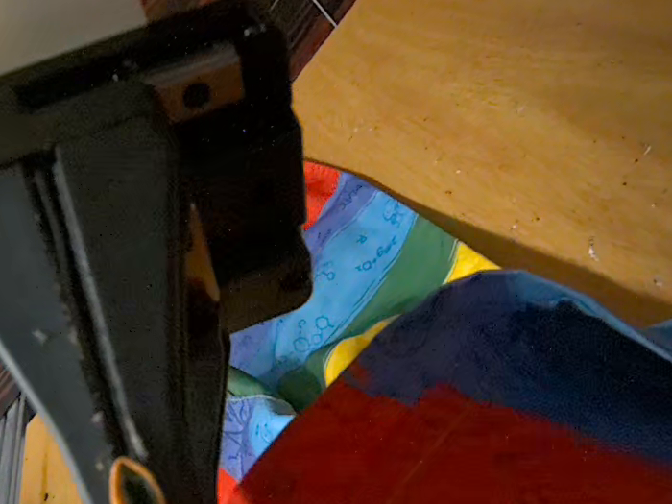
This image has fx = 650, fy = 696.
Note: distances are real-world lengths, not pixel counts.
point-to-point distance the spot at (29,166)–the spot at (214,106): 4.1 cm.
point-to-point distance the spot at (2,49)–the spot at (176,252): 4.8 cm.
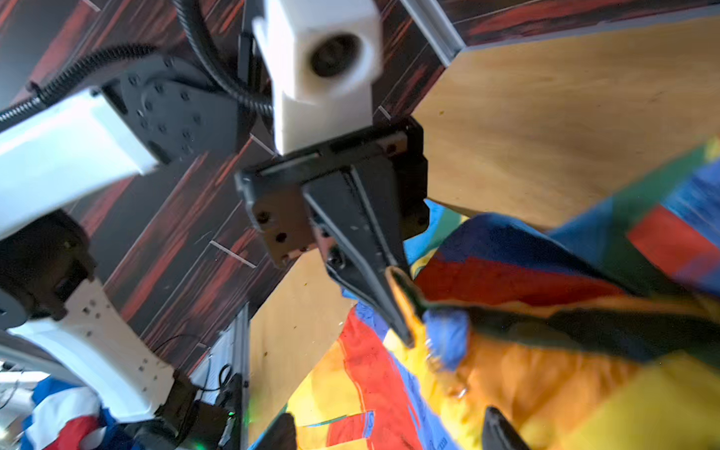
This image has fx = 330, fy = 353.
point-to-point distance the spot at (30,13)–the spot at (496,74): 75.7 cm.
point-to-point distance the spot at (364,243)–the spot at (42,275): 34.7 cm.
